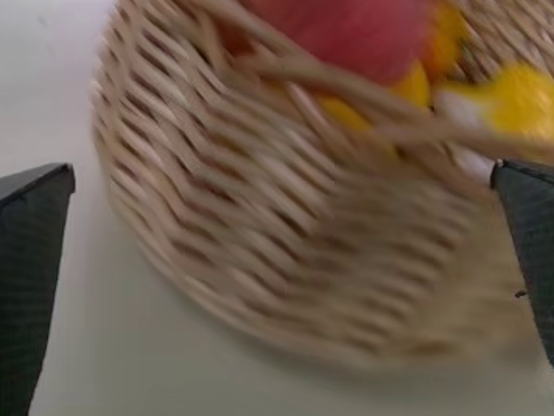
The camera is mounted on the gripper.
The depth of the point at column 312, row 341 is 19.7 cm.
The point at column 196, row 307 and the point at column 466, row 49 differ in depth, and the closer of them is the point at column 196, row 307.
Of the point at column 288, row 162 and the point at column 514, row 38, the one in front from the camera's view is the point at column 288, row 162.
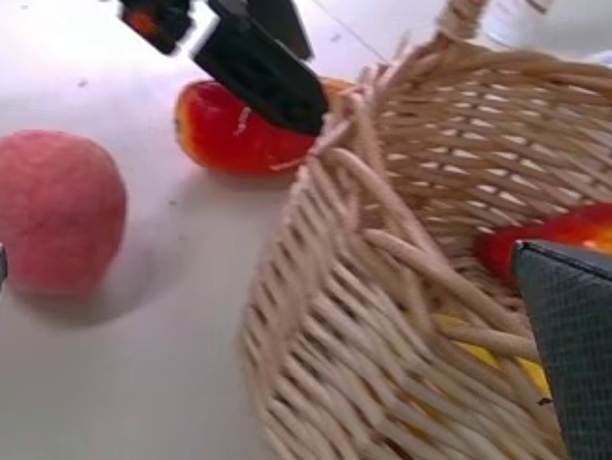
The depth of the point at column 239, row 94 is 30.6 cm.
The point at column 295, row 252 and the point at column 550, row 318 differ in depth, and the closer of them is the point at column 550, row 318.
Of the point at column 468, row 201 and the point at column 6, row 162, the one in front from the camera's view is the point at column 6, row 162.
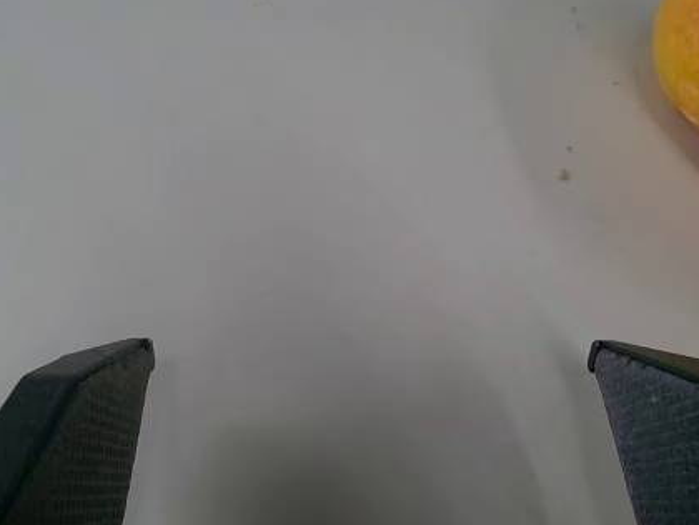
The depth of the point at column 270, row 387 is 11.3 cm.
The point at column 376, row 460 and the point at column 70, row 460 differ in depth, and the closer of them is the point at column 70, row 460.
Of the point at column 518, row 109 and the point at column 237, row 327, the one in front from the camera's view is the point at column 237, row 327.
